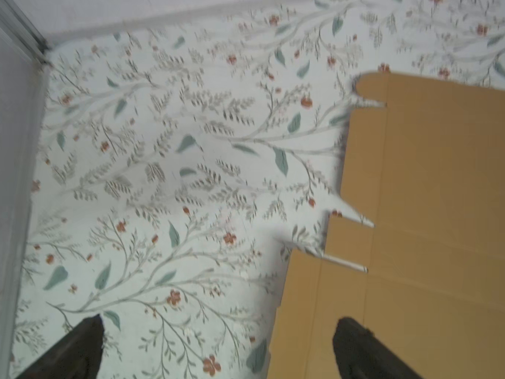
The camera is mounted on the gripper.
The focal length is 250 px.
Q1. Along the line the hand is pointing, how far ahead of the fingertips does the cardboard located at <464, 188> lie? (in inches)
A1. around 7.3 inches

Q2. Is the cardboard located at <464, 188> left or right of the robot hand?
A2. right

